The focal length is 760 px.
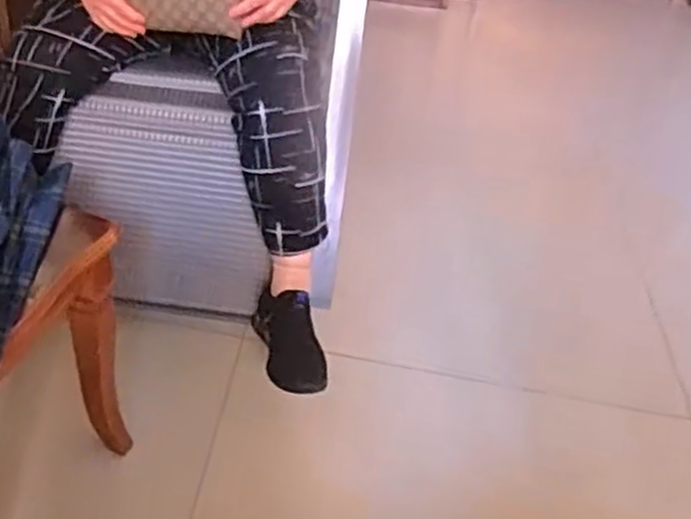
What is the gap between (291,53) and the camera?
1.197 meters

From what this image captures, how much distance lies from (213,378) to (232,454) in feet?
0.632

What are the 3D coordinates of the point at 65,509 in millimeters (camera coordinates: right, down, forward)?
(-431, 383, 1159)

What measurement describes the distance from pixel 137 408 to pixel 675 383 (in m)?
1.037

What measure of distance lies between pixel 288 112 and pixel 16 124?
17.37 inches

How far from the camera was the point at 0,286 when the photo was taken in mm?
782

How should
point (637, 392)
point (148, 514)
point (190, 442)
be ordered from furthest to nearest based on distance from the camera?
point (637, 392)
point (190, 442)
point (148, 514)

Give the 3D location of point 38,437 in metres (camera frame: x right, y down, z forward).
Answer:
(-0.495, 0.287, 1.202)

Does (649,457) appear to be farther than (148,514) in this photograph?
Yes

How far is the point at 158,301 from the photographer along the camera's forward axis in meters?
1.471

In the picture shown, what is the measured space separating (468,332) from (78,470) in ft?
2.880

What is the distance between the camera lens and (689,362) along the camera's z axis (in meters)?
1.653

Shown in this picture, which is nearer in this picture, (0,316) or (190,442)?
(0,316)

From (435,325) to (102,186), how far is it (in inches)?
31.14

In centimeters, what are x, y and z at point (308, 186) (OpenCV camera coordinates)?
(-6.2, -11.9, 123.5)

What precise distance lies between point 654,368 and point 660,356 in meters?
0.040

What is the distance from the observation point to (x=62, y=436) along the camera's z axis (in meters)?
1.220

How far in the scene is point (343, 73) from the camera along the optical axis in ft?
4.975

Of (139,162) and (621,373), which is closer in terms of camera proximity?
(139,162)

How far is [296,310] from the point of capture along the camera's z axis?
1.274 m

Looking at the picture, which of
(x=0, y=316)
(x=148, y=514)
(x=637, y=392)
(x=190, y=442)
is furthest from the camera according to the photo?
(x=637, y=392)

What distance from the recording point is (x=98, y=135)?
4.249 feet

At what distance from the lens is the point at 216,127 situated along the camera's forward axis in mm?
1427
